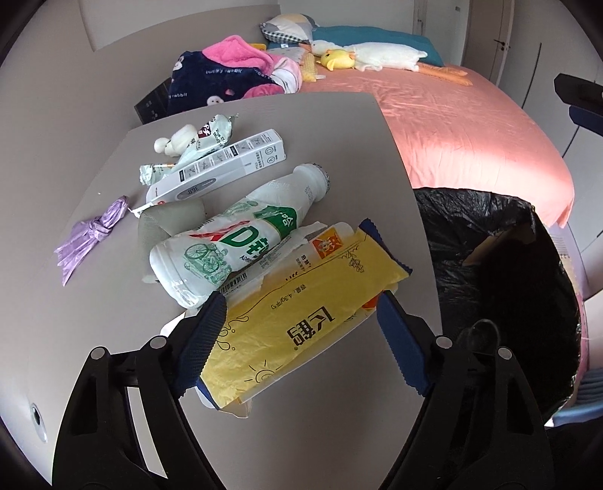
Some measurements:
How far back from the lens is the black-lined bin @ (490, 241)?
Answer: Roughly 36.1 centimeters from the viewpoint.
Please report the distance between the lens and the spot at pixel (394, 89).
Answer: The depth is 91.3 centimeters.
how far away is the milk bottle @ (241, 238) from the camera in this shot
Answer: The camera is 12.6 centimeters from the milk bottle @ (241, 238).
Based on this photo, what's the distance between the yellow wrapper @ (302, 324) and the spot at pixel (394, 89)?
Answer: Somewhere around 121.4 centimeters.
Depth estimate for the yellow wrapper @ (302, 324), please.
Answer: That's 11.2 centimeters.
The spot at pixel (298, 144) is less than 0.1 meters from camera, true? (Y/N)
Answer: N
